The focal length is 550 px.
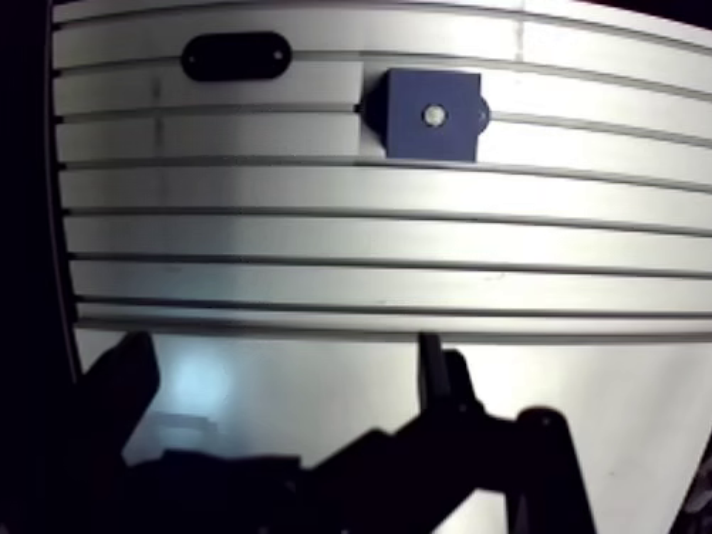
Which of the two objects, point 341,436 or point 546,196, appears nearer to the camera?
point 546,196

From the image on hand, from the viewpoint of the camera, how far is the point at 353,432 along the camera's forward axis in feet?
1.943

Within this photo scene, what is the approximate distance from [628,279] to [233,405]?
1.491 feet

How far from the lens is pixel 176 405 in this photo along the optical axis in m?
0.586

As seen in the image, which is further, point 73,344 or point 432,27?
point 73,344

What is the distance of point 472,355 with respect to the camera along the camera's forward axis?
557 mm

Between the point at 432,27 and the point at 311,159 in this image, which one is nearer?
the point at 432,27

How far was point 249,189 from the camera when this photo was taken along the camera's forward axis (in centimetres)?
51.8

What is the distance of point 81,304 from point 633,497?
0.742m

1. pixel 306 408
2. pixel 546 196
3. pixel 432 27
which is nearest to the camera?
pixel 432 27

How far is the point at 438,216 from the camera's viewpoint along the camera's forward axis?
0.525 metres

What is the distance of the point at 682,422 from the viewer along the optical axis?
581 millimetres

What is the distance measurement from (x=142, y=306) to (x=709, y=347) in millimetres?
656

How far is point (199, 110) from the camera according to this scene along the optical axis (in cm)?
49.7

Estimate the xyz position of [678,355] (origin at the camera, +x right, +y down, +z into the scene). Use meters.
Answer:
(0.376, 0.102, 0.550)

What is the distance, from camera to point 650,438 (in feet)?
1.934

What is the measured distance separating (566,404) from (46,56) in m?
0.687

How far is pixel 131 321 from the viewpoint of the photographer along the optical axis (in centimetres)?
56.5

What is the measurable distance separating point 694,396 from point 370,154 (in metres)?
0.490

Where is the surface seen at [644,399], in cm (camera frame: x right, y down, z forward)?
(34.3, 15.8, 57.1)

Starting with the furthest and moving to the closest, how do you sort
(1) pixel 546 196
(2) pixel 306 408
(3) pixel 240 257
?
(2) pixel 306 408
(3) pixel 240 257
(1) pixel 546 196

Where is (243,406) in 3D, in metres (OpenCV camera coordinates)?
(-0.125, 0.155, 0.583)

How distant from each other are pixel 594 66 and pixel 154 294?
50.6cm
